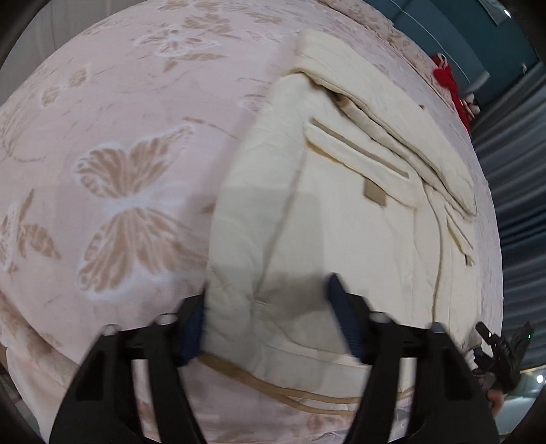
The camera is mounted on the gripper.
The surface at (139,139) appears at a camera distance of 13.3 cm.
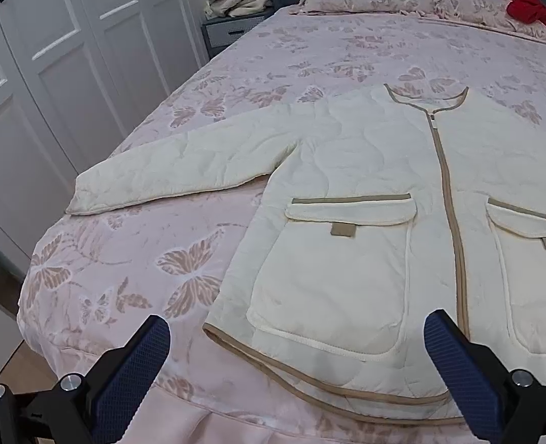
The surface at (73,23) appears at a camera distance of 91.4 cm.
